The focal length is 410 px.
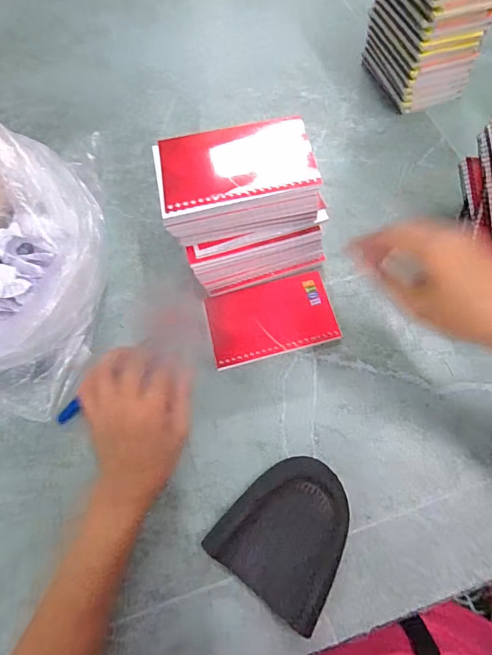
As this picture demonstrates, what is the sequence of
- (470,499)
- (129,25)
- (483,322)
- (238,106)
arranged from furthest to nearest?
(129,25) > (238,106) > (470,499) > (483,322)

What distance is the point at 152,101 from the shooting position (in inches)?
22.85

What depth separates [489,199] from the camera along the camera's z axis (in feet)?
1.086

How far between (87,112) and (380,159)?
0.437 metres

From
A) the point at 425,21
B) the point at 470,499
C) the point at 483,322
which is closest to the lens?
the point at 483,322

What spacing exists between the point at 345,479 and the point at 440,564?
0.094 m

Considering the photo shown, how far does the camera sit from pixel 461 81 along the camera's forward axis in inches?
19.56

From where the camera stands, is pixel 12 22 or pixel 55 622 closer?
pixel 55 622

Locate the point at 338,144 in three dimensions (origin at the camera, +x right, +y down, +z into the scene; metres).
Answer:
(0.124, -0.246, 0.517)

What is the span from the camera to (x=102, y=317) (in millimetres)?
453

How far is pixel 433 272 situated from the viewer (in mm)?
259

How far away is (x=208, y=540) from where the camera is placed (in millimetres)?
356

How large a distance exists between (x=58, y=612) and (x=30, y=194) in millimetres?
360

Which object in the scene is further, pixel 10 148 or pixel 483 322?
pixel 10 148

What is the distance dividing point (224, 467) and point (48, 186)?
0.328 m

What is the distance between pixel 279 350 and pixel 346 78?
17.00 inches

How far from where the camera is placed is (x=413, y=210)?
1.522 ft

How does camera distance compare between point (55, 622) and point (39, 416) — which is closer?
point (55, 622)

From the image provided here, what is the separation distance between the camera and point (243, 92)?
22.53 inches

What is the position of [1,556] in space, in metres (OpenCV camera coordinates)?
(-0.208, 0.193, 0.384)

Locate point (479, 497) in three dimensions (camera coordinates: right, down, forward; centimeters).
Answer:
(20.4, 14.6, 36.7)

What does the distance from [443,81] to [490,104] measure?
3.41 inches

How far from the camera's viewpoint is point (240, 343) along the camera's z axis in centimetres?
42.3
